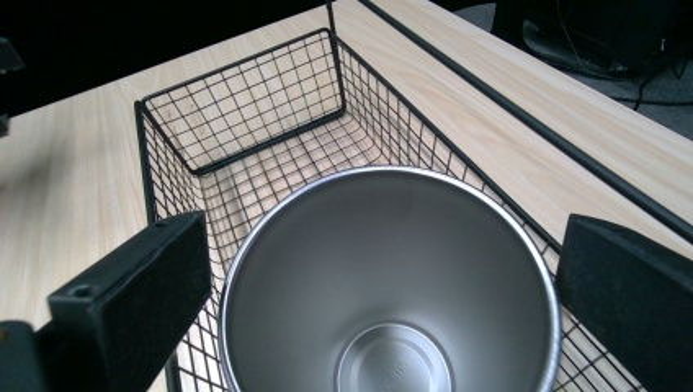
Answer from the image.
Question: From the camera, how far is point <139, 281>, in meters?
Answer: The estimated depth of point <139, 281> from the camera is 0.062m.

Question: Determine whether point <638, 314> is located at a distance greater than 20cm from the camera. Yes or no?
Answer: No

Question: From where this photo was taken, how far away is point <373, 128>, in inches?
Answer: From the lens, point <373, 128> is about 11.0in away.

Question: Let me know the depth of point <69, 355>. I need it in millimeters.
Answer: Point <69, 355> is at a depth of 52mm.

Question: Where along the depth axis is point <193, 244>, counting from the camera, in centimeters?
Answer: The distance from the camera to point <193, 244> is 8.1cm.

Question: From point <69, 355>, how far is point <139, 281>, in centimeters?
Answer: A straight line from point <69, 355> to point <139, 281> would be 1.4cm long.

